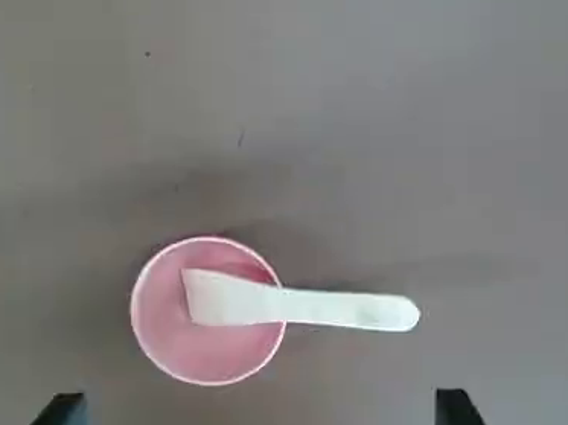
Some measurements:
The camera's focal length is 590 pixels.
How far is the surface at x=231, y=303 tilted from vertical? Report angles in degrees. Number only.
56

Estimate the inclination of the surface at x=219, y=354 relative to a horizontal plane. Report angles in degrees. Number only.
58

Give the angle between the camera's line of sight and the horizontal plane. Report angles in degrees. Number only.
78

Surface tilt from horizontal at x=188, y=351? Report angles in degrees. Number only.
62

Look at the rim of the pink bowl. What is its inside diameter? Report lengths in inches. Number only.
4.2

